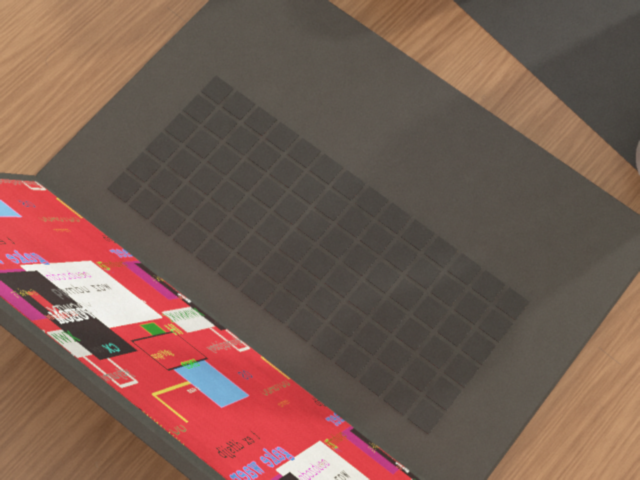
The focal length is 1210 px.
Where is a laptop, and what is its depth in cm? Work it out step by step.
Pixel: (308, 257)
Opposite edges: (96, 114), (524, 427)
Size in the image = √((524 − 96)² + (427 − 114)²) = 530 px
Physical size ≈ 35.0 cm
Distance = focal length × physical size ÷ size in the image = 1210 × 35.0 ÷ 530 = 79.9 cm
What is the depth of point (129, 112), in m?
0.822
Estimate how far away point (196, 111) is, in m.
0.824
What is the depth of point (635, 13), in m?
0.884
